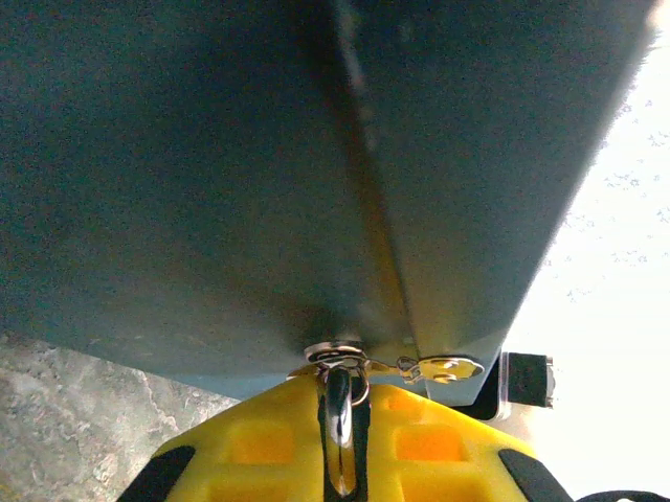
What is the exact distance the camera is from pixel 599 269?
23.27 inches

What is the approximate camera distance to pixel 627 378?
56.1 centimetres

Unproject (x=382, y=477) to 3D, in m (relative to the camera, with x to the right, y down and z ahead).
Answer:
(0.007, 0.031, 0.056)

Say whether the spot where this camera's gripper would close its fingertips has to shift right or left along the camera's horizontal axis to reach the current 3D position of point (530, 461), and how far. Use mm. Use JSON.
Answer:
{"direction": "right", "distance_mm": 27}

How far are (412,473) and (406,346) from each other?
0.031 m

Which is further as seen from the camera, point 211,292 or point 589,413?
point 589,413

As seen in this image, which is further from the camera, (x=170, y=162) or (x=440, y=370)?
(x=440, y=370)

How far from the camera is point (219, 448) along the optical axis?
0.063m

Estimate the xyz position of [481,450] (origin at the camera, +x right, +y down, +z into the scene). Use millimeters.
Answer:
(23, 30, 62)

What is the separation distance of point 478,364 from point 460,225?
60 millimetres

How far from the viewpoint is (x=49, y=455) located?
86 mm

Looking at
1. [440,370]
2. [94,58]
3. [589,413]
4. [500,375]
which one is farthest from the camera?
[589,413]

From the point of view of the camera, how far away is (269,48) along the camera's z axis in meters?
0.032

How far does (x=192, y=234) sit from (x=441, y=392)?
4.08 inches

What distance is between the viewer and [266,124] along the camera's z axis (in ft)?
0.124

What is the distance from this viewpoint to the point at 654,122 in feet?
1.975

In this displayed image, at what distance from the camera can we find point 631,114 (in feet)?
2.006

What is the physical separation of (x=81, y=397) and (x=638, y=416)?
2.248 feet

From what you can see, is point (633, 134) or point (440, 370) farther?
point (633, 134)

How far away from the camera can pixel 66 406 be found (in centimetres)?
9.0

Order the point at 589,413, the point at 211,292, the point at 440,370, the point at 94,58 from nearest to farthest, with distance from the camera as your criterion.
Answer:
the point at 94,58 < the point at 211,292 < the point at 440,370 < the point at 589,413

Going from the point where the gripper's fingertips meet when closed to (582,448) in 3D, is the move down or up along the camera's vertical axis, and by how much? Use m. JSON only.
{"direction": "down", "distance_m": 0.238}

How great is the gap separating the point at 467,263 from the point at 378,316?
0.069 feet

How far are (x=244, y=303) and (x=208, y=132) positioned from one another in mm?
36

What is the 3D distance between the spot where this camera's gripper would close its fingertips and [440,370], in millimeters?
26

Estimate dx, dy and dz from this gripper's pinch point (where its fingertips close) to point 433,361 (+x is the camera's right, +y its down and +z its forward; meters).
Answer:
(0.022, -0.009, 0.003)

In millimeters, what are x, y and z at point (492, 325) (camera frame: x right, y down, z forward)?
(31, 14, 78)
